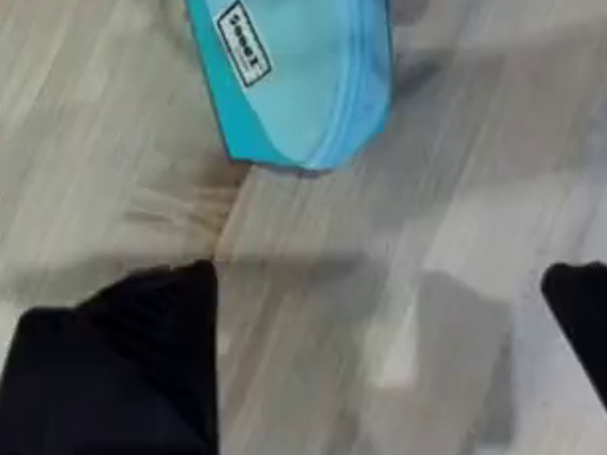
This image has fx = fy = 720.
**Question:** What distance separates point (315, 74) from the camera? Use centimetres. Answer in JSON.
**Answer:** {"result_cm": 27.3}

**Question:** depth of point (167, 151)
Use centimetres. Answer in JSON.
**Answer:** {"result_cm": 33.2}

**Question:** distance from point (360, 452) to point (331, 303)? Use centimetres. Answer in JSON.
**Answer:** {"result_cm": 6.7}

**Question:** Depth of point (360, 452) from the viewer? Use centimetres. Answer in JSON.
**Answer:** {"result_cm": 32.6}

**Question:** Find the real distance, not the image one, between point (406, 107) and point (584, 406). Use centimetres. Answer in JSON.
**Answer:** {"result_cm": 15.8}

**Question:** At what distance from the camera does point (584, 406) appear? Use centimetres. Answer in JSON.
**Answer:** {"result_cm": 34.1}

